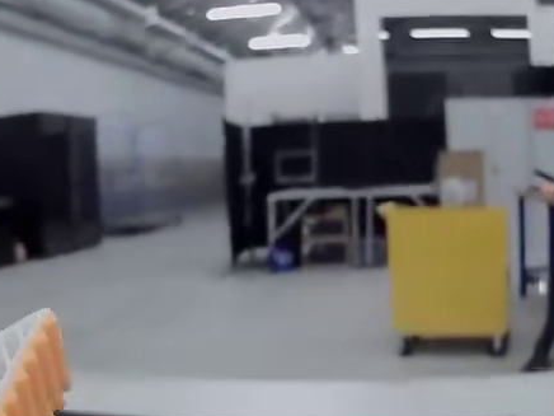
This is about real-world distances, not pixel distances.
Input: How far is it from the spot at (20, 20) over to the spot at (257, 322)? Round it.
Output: about 4.7 meters
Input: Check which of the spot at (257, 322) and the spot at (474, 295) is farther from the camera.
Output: the spot at (257, 322)
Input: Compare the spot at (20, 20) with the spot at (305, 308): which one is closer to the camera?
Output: the spot at (305, 308)
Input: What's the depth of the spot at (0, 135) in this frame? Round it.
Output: about 6.6 meters
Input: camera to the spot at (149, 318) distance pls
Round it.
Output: about 4.8 meters
